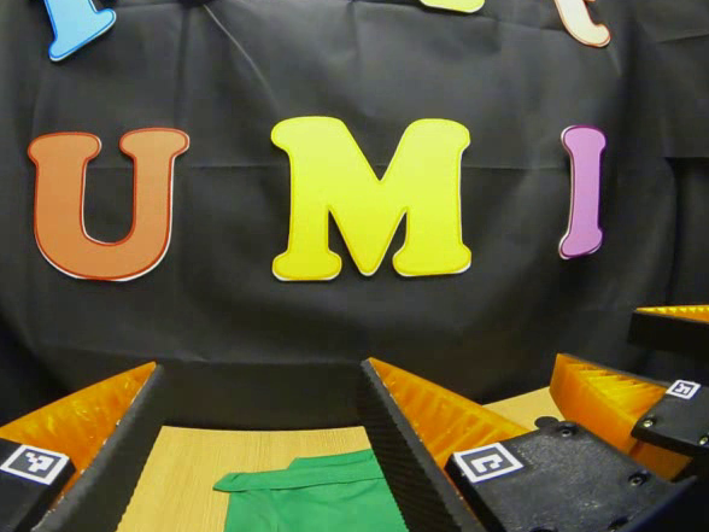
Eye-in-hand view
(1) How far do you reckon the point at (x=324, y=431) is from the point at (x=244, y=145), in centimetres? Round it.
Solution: approx. 59 cm
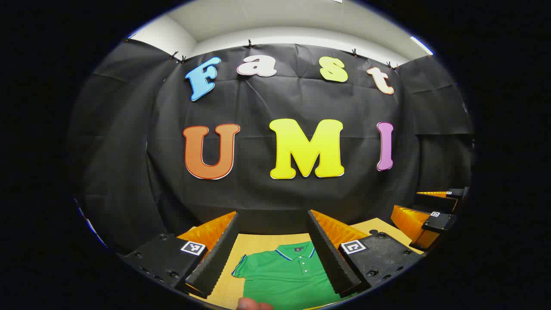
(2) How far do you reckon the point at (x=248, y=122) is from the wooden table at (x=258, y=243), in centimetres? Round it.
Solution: approx. 62 cm
